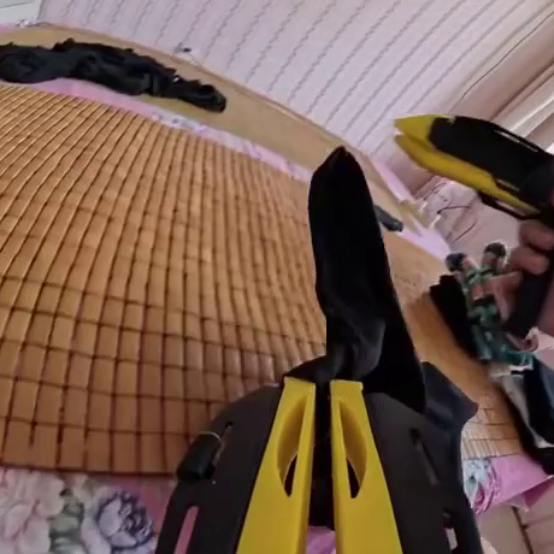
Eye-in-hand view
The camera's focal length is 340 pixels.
Prompt: what depth is the bed at pixel (49, 267) at
Measure in millimetres. Just the number.
Response: 333

Prompt: Give the depth of pixel (490, 365) relative to the camera. Measure in millimetres. Just the number.
Response: 751

Prompt: I want to know how far pixel (372, 505) is from the camera. Measure in millimetres. Just the number.
Response: 61

